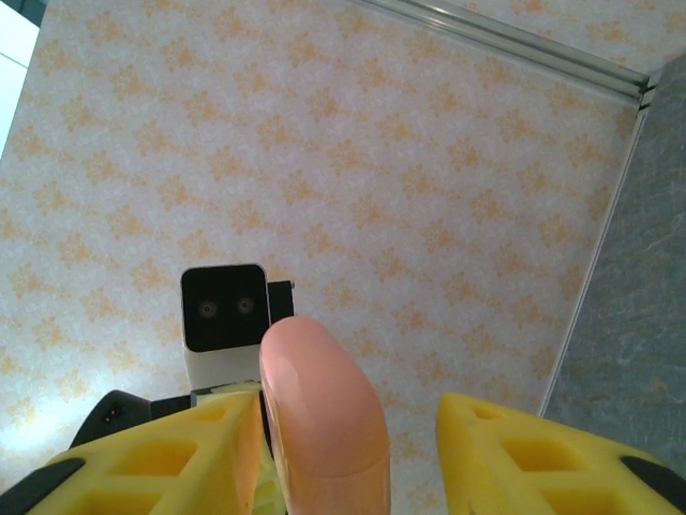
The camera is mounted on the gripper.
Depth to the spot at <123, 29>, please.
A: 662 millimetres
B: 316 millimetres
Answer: A
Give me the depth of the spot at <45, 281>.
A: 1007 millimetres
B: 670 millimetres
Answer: B
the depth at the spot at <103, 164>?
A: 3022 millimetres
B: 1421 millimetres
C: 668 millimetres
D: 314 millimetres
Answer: C
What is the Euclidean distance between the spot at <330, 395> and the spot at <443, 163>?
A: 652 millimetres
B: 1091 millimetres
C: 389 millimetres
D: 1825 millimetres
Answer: A
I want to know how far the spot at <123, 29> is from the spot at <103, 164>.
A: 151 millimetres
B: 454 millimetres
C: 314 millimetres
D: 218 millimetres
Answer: D
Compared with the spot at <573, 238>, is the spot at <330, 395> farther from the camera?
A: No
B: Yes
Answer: A
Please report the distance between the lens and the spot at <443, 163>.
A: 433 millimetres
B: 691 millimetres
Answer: B
